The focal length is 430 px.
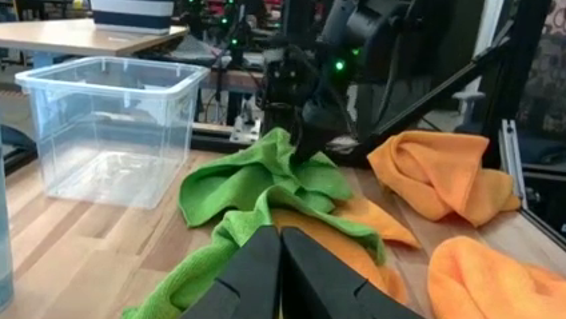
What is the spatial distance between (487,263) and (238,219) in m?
0.236

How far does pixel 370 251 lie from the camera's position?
371mm

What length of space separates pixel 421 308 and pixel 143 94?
345 mm

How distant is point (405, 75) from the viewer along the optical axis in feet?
1.477

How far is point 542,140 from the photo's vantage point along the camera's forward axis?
9.696ft

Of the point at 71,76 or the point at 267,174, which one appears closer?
the point at 267,174

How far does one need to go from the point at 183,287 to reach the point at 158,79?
0.446m

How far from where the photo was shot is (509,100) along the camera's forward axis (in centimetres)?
73.3

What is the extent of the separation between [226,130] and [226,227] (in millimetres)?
491

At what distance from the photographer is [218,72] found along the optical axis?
1798mm

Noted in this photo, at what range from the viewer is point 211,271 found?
0.340 meters

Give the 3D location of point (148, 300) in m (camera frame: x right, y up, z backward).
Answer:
(-0.098, -0.103, -0.303)

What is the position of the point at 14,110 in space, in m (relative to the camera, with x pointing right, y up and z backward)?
(-2.170, 0.401, -3.300)

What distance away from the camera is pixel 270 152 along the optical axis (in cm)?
53.2

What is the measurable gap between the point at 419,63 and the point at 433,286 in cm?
21.8

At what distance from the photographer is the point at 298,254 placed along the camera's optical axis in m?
0.086

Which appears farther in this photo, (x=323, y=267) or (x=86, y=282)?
(x=86, y=282)

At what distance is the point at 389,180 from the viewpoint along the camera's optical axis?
0.622 m

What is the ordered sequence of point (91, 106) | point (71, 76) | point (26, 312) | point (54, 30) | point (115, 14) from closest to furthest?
point (26, 312) → point (91, 106) → point (71, 76) → point (54, 30) → point (115, 14)

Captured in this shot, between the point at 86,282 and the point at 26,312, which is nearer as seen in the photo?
the point at 26,312

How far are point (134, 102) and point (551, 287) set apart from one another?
436mm

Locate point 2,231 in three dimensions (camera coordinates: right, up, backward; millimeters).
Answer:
(-212, -54, -305)

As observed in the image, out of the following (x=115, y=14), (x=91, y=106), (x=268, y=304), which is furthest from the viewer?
(x=115, y=14)
